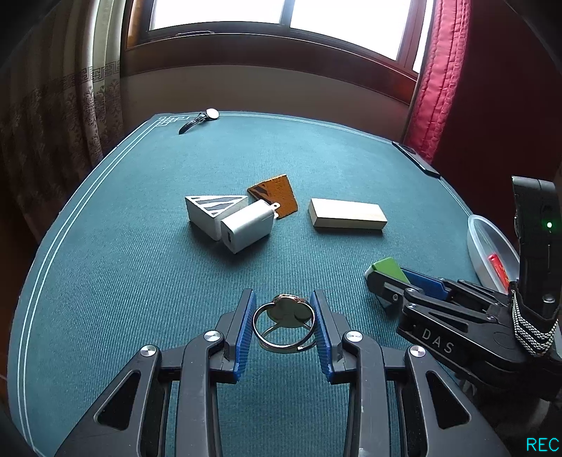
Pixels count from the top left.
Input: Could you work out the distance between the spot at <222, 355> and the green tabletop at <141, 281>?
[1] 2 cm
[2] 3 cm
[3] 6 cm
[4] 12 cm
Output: 4
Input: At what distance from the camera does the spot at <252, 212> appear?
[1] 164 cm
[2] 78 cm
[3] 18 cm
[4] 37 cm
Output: 3
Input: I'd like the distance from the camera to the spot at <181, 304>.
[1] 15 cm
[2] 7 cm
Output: 1
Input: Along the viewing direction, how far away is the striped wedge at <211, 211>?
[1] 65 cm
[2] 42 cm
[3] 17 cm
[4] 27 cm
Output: 3
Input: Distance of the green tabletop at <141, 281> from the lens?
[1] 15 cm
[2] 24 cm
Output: 1
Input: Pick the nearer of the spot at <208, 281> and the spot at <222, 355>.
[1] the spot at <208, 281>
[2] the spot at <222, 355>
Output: 2
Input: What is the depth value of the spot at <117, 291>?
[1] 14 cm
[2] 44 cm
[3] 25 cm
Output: 1
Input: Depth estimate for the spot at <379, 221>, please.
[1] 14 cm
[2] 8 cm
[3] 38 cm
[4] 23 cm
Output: 4
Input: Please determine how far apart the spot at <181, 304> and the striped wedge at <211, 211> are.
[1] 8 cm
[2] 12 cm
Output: 1
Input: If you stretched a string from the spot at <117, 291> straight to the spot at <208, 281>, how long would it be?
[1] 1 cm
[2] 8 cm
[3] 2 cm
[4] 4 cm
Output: 2
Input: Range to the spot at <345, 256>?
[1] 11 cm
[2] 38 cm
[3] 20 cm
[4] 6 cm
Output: 3
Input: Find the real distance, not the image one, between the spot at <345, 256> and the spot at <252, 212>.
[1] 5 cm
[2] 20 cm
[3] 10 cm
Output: 3
